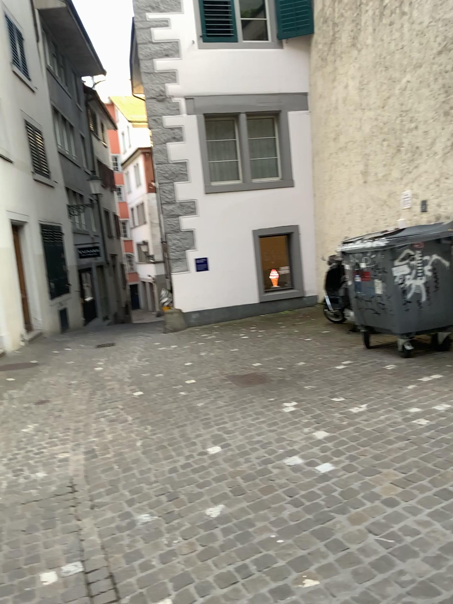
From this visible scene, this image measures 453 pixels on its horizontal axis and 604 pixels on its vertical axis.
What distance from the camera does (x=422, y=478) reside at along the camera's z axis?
8.76ft

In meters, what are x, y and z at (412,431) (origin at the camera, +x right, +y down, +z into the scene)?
(1.21, 0.88, 3.25)

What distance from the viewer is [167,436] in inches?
158

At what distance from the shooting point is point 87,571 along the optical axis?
2.44 m

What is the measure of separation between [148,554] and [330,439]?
4.80 feet

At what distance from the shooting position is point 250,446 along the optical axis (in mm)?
3545

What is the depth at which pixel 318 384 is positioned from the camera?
4.72m

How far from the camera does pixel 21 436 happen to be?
4.34 m

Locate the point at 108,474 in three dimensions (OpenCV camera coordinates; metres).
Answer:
(-0.81, 1.24, 3.48)

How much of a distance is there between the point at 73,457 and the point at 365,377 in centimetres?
263

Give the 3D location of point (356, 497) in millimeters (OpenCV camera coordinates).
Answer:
(677, 1048, 2602)

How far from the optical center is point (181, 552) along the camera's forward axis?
243 cm

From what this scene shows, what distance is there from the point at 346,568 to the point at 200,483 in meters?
1.20

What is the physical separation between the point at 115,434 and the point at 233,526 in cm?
195

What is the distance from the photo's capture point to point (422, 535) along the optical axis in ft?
7.25

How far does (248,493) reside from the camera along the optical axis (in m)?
2.87
